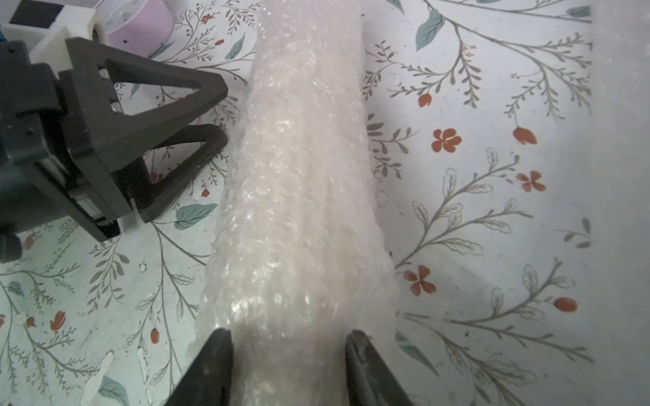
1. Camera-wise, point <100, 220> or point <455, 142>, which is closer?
point <100, 220>
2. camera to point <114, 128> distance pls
12.7 centimeters
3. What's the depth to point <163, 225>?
19.6 centimeters
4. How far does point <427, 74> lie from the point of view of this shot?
20.4 centimeters
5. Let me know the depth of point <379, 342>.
10.9 centimeters
